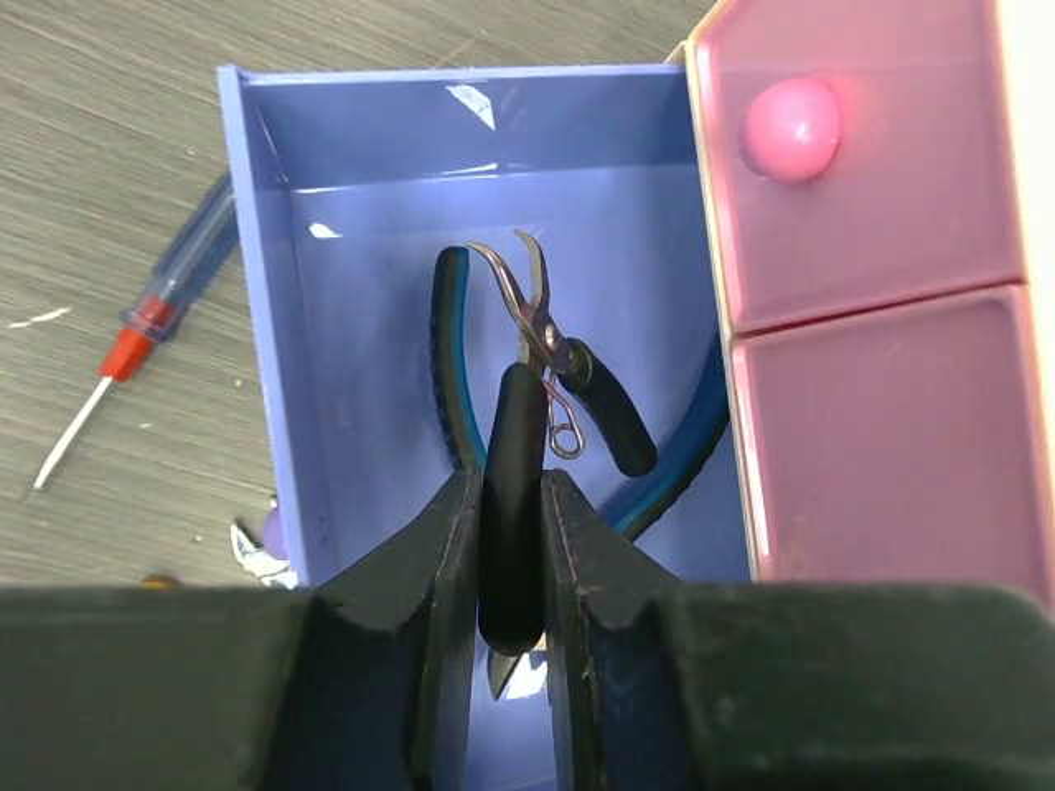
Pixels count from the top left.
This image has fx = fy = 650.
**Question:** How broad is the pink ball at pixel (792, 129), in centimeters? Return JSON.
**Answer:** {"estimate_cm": 1.8}

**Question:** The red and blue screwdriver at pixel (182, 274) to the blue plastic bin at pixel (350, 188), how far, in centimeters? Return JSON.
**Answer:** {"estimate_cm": 10.0}

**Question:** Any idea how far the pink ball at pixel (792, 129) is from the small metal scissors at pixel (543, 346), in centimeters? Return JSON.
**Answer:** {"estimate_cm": 6.7}

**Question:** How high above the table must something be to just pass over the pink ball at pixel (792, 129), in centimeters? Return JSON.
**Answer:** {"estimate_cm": 20.7}

